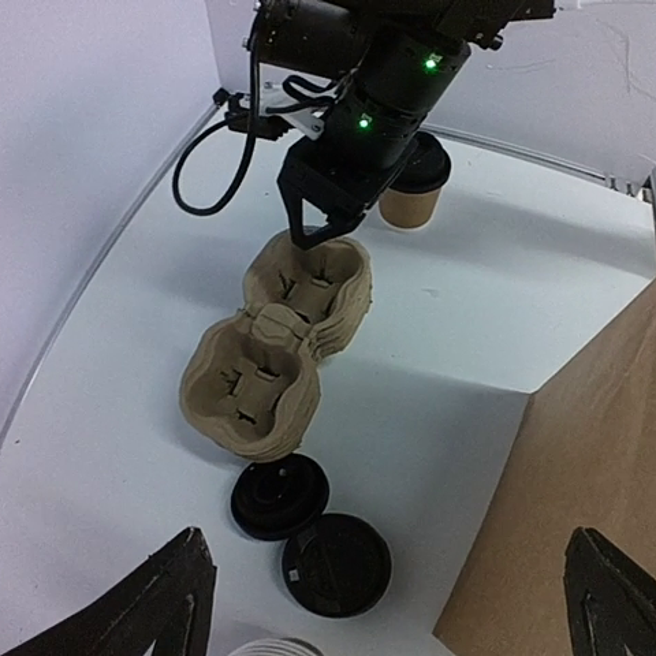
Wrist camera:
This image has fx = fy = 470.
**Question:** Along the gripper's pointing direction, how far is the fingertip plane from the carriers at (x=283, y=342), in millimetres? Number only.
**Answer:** 267

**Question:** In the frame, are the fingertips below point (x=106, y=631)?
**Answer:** no

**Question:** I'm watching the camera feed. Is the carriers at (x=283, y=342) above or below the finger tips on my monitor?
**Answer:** above

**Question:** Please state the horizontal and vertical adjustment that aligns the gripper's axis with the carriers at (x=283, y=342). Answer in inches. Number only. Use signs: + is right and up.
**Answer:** [-3.5, -3.4]

